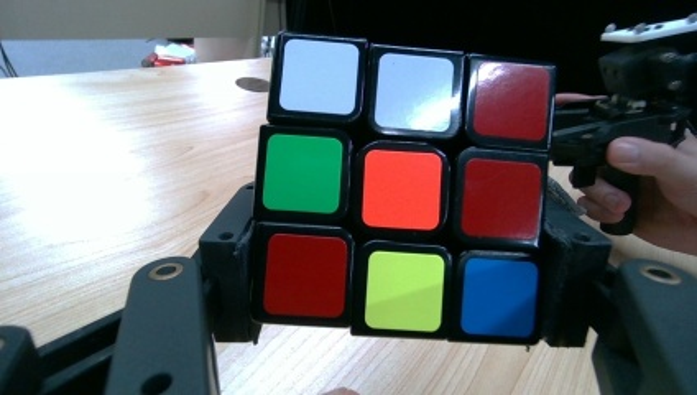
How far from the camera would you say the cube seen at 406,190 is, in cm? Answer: Depth: 7.8 cm.
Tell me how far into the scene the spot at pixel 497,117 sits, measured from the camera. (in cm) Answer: The spot at pixel 497,117 sits about 7.8 cm away.
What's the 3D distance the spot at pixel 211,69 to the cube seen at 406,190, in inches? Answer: About 18.1 in, straight-line.
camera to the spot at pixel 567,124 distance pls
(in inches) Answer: Somewhere near 11.6 in.
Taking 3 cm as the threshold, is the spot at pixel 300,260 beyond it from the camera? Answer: yes
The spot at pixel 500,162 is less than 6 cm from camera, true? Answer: no
